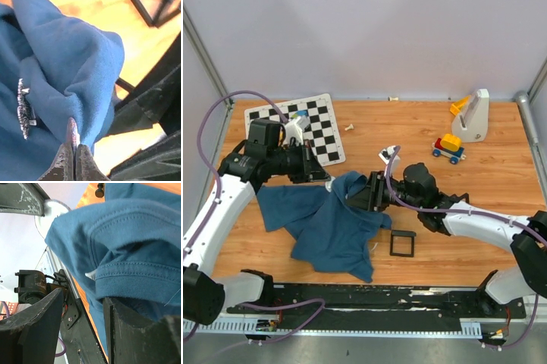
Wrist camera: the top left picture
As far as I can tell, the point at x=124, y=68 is 0.49 meters from the camera.
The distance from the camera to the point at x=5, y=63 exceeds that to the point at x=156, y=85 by 0.05 meters.
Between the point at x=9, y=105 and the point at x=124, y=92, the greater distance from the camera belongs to the point at x=124, y=92.
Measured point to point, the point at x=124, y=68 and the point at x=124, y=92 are 0.04 meters apart.
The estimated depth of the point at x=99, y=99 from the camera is 0.17 meters.
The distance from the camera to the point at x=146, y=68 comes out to 0.53 meters.
